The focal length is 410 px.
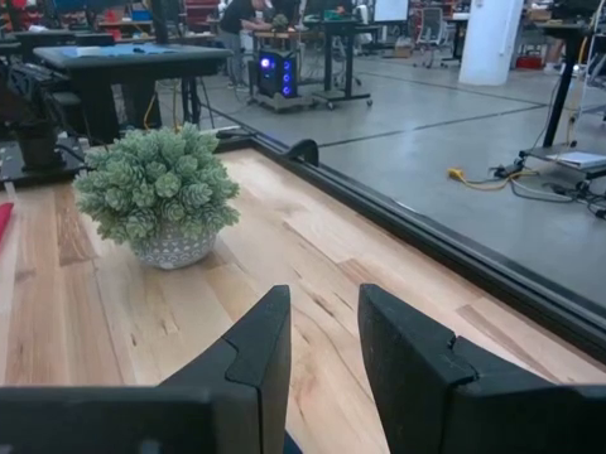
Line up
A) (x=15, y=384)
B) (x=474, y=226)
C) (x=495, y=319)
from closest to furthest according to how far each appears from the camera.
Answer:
(x=15, y=384) → (x=495, y=319) → (x=474, y=226)

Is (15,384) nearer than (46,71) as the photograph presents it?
Yes

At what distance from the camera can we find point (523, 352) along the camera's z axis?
1.084 feet

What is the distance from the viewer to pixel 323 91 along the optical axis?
15.392 ft

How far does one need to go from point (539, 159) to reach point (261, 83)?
9.034ft

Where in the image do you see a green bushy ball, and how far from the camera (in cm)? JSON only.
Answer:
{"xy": [159, 189], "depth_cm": 34.6}

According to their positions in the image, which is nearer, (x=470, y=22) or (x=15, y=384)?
(x=15, y=384)

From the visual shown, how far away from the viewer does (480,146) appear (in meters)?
3.470

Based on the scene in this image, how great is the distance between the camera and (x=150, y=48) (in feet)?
3.861

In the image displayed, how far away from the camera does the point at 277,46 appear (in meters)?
4.235

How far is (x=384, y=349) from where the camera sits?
3.31 inches

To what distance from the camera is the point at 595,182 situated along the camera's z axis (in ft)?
9.009

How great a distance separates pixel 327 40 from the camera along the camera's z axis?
438.2cm

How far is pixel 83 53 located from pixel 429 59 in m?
5.531

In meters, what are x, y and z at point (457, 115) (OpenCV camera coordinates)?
(1.595, -1.157, 4.294)

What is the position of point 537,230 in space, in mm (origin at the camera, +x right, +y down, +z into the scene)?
(1253, 17, 2237)

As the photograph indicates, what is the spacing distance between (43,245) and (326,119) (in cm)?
395.7

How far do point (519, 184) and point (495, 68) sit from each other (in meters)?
2.706
